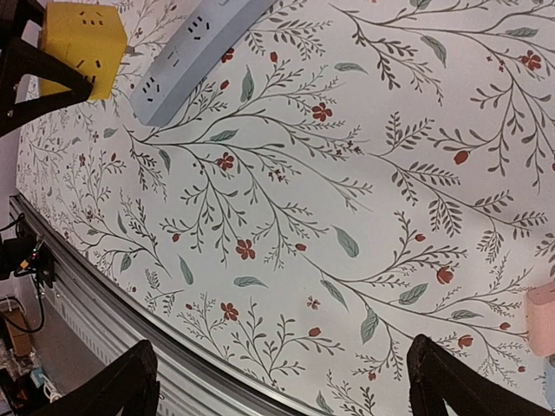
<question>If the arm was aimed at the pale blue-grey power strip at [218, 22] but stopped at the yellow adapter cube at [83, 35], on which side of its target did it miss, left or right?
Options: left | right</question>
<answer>left</answer>
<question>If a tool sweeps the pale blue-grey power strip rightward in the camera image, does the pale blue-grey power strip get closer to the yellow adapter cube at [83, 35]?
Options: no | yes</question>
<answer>no</answer>
